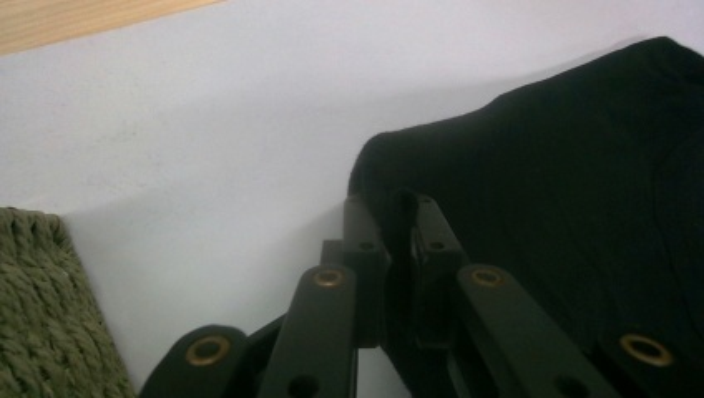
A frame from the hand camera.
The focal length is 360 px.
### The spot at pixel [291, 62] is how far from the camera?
20.7 centimeters

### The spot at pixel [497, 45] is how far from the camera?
25.1 centimeters

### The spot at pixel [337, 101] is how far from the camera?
21.2 centimeters

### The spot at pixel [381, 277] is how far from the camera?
8.2 centimeters

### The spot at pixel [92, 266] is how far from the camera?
16.5 centimeters

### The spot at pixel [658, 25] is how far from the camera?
30.2 centimeters

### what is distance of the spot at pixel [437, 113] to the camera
22.9 centimeters

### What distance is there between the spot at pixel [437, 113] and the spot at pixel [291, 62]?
9.5 centimeters

